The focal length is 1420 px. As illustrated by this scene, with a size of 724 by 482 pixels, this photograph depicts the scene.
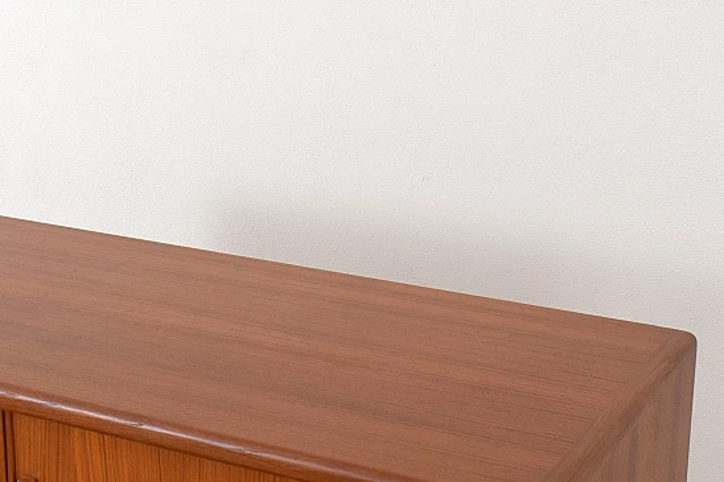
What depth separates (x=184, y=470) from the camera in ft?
4.54

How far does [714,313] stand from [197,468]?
0.95m

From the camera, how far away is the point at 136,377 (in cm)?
147

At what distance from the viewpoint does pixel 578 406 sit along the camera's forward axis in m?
1.42

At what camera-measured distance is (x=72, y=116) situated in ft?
8.02

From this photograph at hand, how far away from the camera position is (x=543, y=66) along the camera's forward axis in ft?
6.74

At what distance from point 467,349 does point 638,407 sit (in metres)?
0.21

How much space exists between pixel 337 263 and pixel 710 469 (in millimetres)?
647

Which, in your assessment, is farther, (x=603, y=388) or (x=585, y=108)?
(x=585, y=108)

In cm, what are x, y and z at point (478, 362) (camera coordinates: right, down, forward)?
(12, 13, 153)

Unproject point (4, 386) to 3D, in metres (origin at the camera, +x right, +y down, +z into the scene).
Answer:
(-0.36, 0.15, 1.44)

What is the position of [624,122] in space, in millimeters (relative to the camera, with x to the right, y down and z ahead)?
(370, -169, 2028)

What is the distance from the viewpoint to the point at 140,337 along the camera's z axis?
1.57 m

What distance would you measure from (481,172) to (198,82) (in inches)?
19.9

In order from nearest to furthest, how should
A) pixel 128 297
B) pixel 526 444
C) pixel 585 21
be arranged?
pixel 526 444, pixel 128 297, pixel 585 21

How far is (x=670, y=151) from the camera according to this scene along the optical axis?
201 centimetres

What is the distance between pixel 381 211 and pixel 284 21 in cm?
34

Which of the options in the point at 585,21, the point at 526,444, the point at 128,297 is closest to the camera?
the point at 526,444

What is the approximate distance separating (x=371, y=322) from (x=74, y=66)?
1015mm

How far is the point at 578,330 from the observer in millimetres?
1606

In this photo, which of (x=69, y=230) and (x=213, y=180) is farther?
(x=213, y=180)

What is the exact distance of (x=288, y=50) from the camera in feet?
7.32

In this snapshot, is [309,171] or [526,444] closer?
[526,444]
